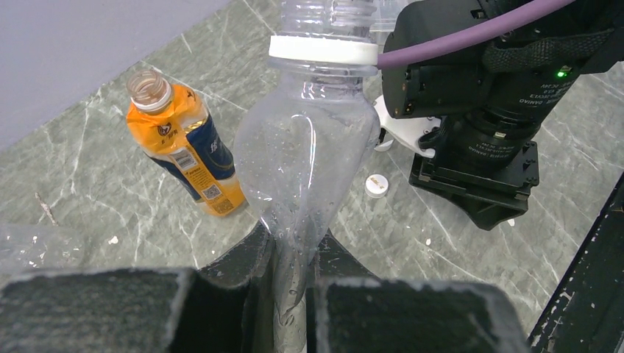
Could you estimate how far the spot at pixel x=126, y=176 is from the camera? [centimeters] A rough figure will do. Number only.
46
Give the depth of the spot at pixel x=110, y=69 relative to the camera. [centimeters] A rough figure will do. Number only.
55
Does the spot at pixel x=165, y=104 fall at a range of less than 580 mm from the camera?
yes
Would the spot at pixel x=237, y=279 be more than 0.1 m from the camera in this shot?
no
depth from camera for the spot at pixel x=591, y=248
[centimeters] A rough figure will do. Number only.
36
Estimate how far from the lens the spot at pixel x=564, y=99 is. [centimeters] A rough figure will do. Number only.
47
